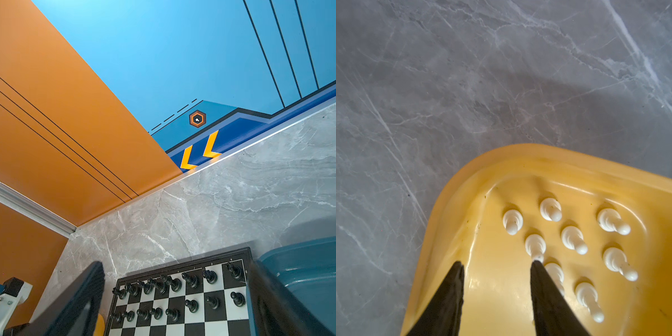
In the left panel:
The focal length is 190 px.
how far till the fingertips are even with the hexagon badge located at <196, 119>
Report lengths in cm. Digits only.
=> 42.4
Is the target, the hexagon badge located at <196, 119>, left or right of where the fingers are?
=> right
